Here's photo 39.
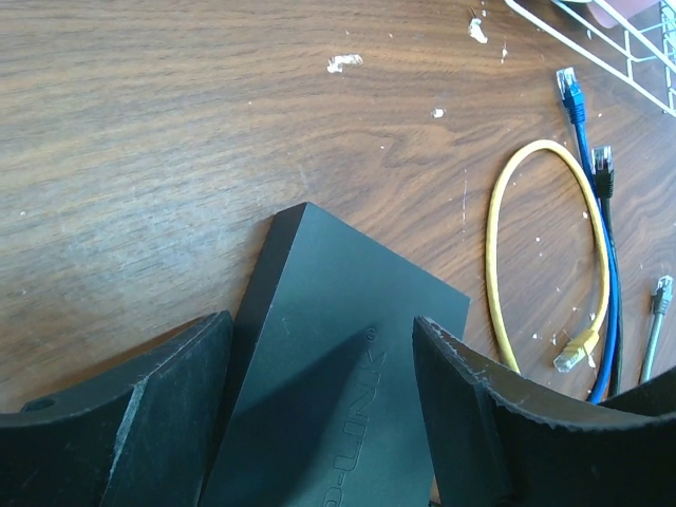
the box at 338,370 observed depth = 5.9 inches.
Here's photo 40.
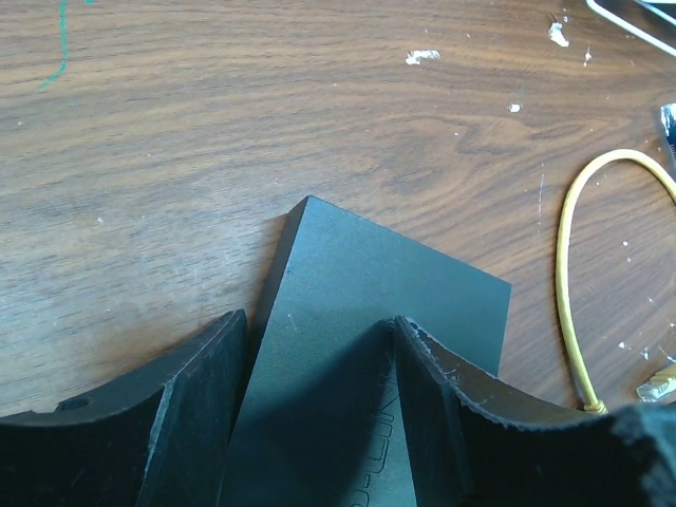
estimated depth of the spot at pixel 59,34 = 5.6 inches.
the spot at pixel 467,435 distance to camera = 2.6 inches.
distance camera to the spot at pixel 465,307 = 6.5 inches.
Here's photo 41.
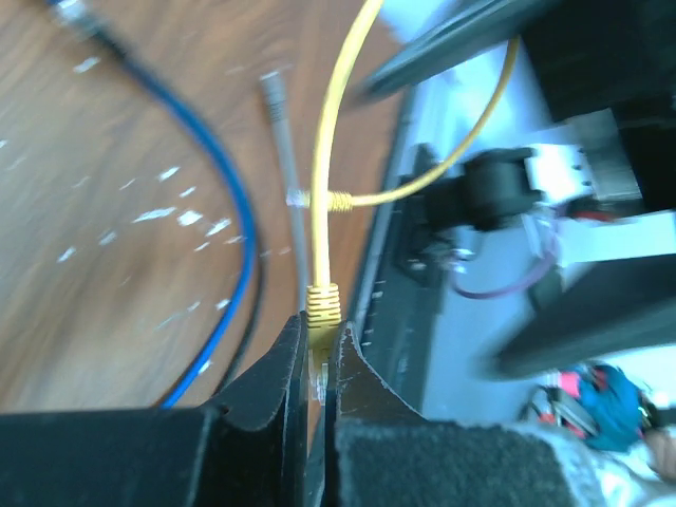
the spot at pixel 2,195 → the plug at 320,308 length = 8.1 inches.
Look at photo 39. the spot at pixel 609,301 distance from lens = 13.3 inches.
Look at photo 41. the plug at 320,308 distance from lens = 5.6 inches.
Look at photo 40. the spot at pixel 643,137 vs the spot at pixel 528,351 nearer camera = The spot at pixel 528,351.
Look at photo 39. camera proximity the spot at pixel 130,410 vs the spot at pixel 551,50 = The spot at pixel 130,410.
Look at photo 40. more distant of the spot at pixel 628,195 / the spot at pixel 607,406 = The spot at pixel 628,195.
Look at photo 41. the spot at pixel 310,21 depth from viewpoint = 17.7 inches.
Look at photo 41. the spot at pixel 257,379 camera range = 3.5 inches.
